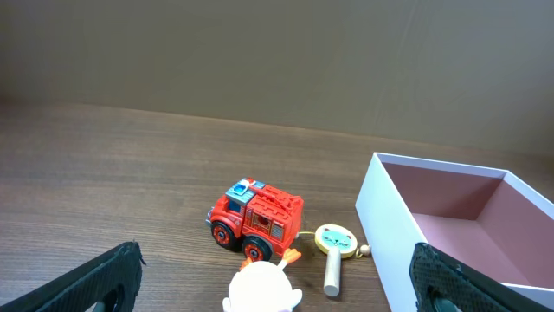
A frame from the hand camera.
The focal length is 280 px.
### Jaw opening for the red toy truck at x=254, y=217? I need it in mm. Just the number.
95

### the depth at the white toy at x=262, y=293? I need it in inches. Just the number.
9

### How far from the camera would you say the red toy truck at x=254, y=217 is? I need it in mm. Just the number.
285

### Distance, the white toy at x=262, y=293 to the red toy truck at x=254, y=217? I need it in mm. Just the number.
79

